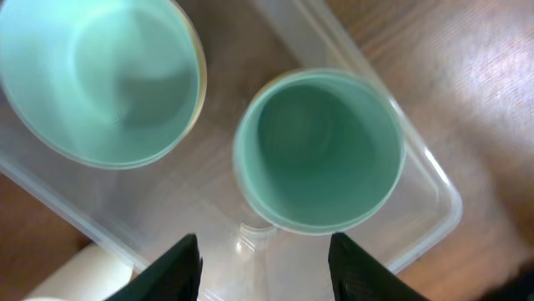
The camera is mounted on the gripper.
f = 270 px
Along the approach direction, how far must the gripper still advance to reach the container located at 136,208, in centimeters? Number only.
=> 15.0
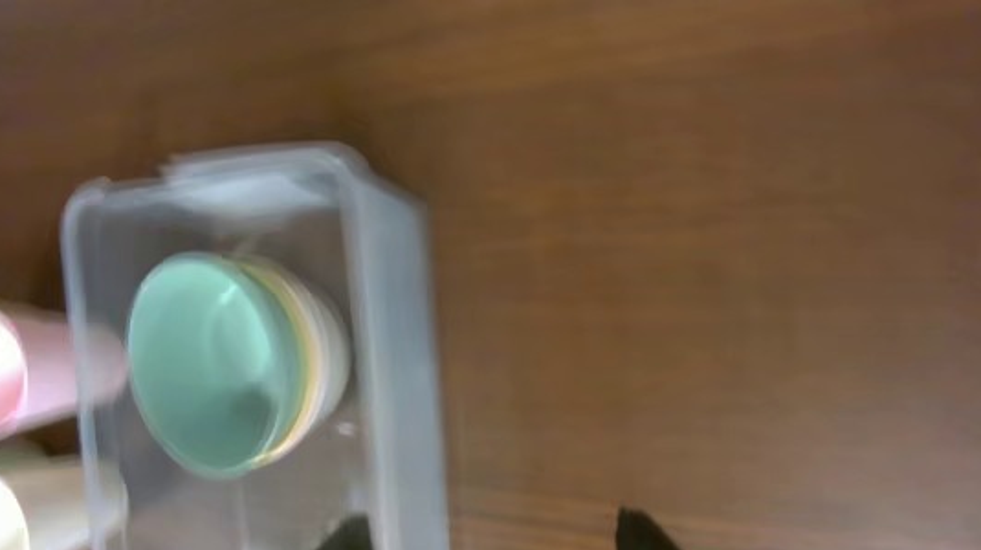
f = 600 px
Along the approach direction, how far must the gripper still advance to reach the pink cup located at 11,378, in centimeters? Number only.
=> 26.2
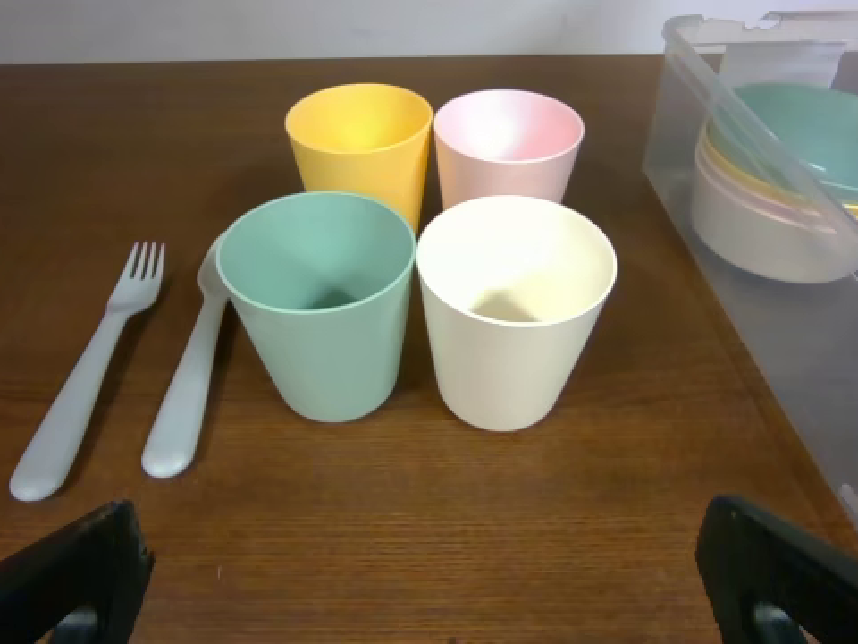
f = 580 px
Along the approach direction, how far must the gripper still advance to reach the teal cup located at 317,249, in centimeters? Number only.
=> 18.7
